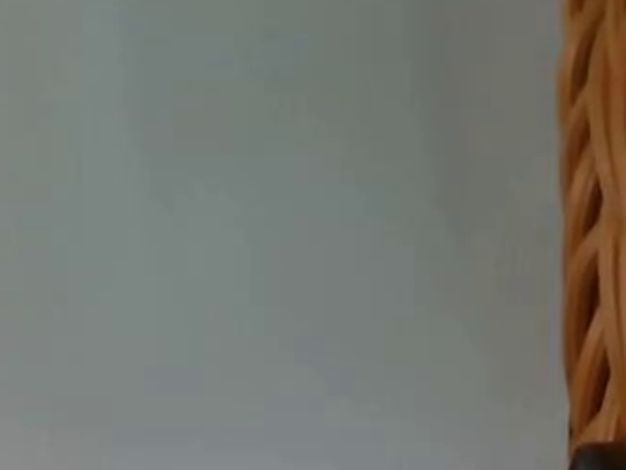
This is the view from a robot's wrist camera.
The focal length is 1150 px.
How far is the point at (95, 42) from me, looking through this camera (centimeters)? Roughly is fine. 27
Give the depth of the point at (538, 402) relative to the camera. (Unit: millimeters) 341
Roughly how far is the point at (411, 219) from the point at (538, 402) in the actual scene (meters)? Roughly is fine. 0.07
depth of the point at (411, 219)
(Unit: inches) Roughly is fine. 12
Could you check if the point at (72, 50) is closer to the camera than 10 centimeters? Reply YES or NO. NO
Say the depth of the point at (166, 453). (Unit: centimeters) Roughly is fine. 29
